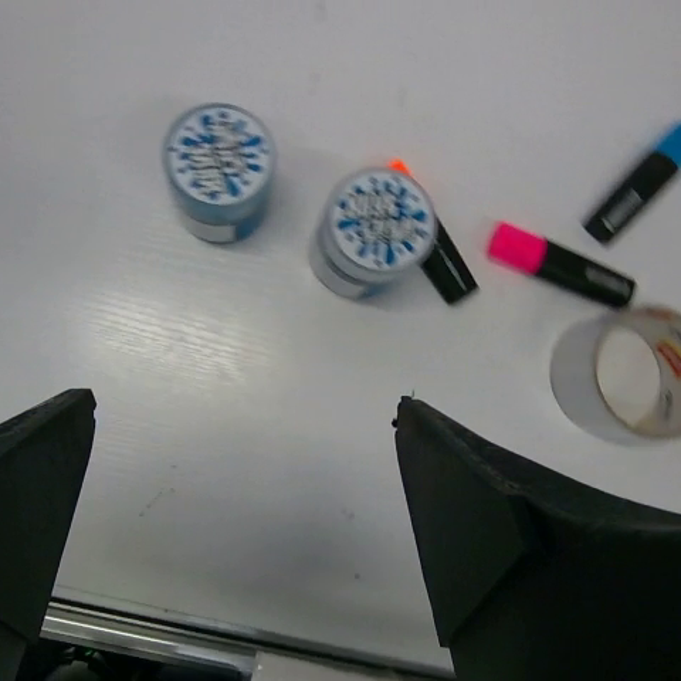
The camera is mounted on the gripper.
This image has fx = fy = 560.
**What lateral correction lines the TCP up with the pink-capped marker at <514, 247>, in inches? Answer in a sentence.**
Lining my fingers up with the pink-capped marker at <514, 247> takes a sideways move of 6.9 in to the right.

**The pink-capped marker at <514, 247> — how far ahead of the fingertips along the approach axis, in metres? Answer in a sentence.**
In the gripper's forward direction, the gap from the tips to the pink-capped marker at <514, 247> measures 0.211 m.

